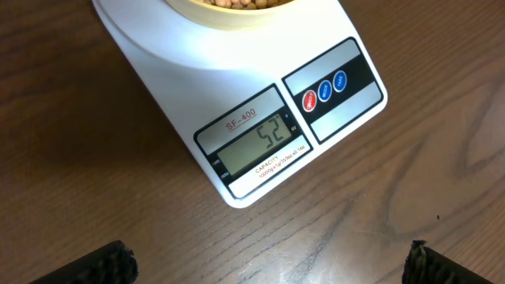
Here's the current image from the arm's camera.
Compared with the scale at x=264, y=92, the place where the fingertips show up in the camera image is lower.
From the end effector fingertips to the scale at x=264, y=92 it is 12.9 centimetres.
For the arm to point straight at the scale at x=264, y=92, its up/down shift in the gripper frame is 2.7 centimetres up.
